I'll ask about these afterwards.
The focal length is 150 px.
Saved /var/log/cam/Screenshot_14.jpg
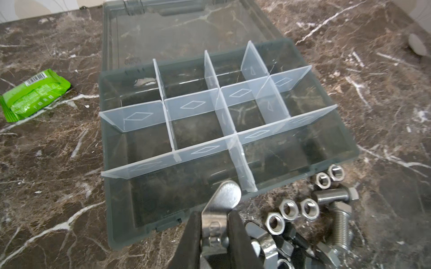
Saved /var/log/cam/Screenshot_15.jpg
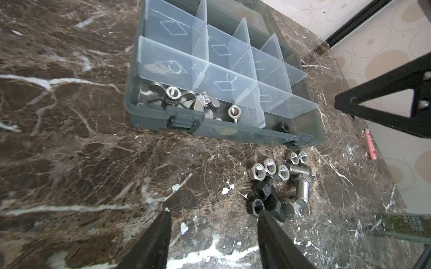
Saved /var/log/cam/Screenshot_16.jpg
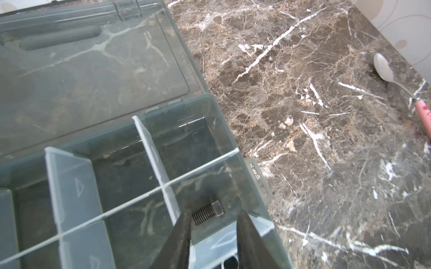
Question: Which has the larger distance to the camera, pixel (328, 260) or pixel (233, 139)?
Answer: Pixel (328, 260).

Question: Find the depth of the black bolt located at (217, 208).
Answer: 174 mm.

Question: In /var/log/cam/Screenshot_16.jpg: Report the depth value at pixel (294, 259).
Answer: 172 mm.

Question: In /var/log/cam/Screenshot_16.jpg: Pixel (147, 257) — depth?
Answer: 153 mm.

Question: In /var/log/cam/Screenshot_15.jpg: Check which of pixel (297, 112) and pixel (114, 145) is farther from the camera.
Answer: Pixel (297, 112).

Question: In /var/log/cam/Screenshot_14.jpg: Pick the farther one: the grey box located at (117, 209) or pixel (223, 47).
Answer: Pixel (223, 47).

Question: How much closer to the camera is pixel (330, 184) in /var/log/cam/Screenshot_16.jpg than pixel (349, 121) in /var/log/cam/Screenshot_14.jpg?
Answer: 58 mm.

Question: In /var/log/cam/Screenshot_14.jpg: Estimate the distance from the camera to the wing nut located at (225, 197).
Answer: 92 mm.

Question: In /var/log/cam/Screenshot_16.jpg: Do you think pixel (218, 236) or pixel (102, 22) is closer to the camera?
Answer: Pixel (218, 236).

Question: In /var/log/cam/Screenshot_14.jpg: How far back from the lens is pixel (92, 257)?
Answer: 174 mm.

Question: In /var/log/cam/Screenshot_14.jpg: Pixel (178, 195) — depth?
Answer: 200 mm.

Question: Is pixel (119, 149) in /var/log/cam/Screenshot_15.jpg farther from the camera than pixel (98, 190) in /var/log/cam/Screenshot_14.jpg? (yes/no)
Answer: No.

